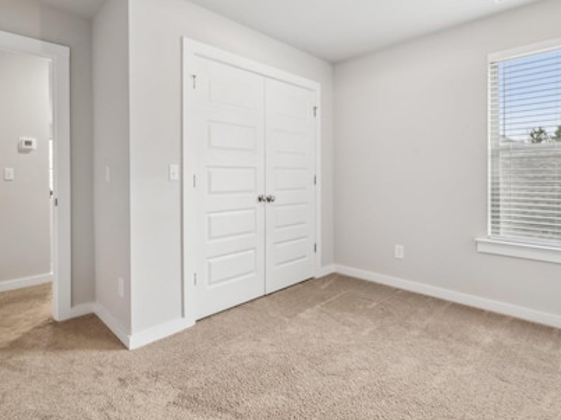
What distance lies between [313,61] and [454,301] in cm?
276

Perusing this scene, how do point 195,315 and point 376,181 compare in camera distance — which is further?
point 376,181

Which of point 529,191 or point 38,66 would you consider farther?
point 38,66

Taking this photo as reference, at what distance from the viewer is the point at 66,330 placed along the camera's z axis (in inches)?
102

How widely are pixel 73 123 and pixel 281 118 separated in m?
1.83

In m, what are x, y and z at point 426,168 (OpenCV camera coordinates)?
(1.38, -0.41, 3.29)

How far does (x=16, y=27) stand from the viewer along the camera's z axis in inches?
91.9

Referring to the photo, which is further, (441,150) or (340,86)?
(340,86)

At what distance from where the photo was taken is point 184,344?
2422 millimetres

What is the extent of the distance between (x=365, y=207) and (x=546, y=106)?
179 centimetres

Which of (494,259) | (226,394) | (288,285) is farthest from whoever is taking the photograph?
(288,285)

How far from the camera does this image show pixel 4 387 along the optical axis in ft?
6.26

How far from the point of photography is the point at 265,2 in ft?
8.26

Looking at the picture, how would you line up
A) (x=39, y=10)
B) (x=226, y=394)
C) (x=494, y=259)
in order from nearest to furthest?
(x=226, y=394) → (x=39, y=10) → (x=494, y=259)

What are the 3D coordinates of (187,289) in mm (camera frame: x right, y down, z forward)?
(-708, 586, 2638)

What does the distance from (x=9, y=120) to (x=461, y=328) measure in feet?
14.8

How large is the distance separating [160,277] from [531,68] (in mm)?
3267

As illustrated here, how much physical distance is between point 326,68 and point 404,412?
3.33m

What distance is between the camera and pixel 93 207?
2820mm

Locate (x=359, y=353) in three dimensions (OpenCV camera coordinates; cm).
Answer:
(50, 91, 233)

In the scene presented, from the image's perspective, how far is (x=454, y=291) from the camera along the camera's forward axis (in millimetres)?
3230

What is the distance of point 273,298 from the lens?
3282mm

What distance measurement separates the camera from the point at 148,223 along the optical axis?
2.38 meters
